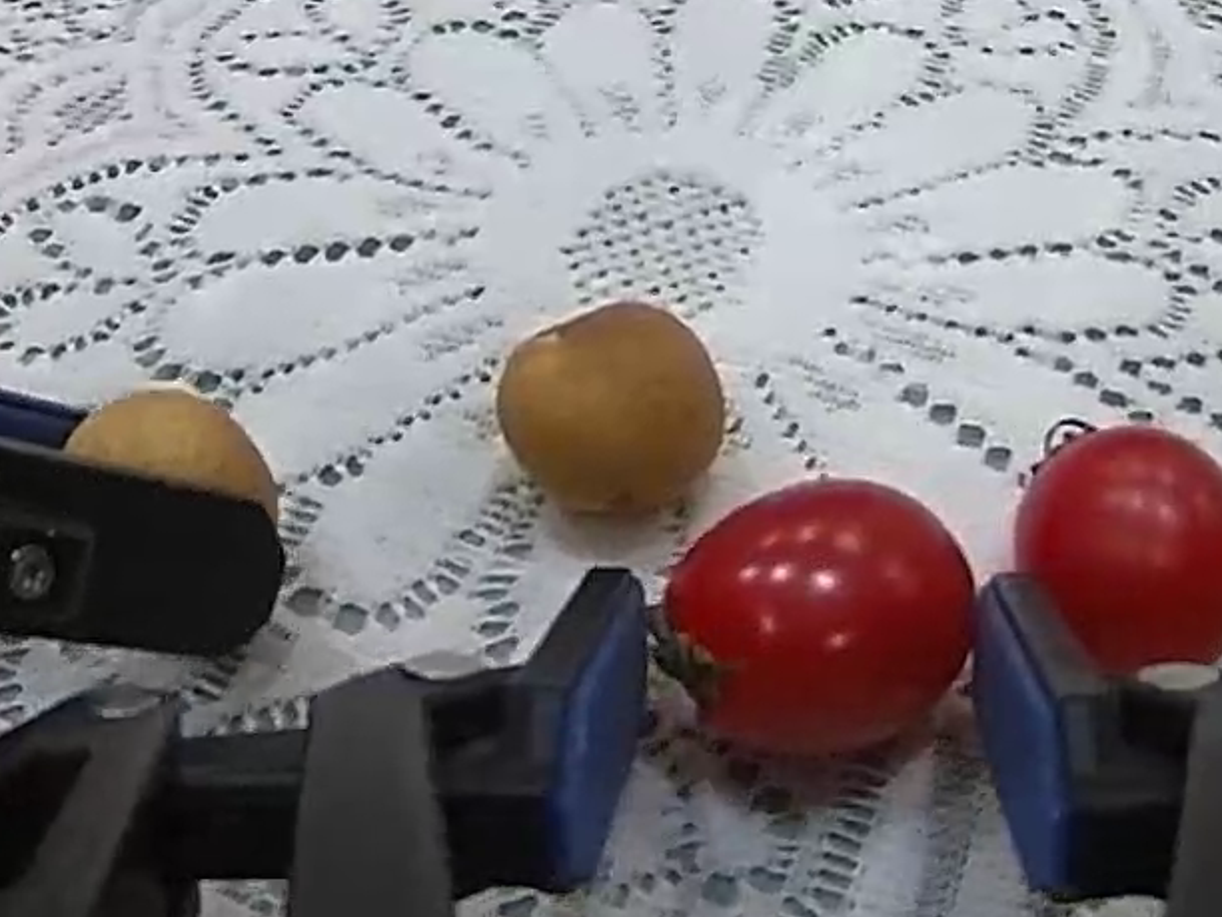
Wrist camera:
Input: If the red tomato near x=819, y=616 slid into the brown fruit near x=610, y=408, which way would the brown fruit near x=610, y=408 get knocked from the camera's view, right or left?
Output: left
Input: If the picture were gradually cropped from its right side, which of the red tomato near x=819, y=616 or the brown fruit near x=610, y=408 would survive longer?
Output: the brown fruit
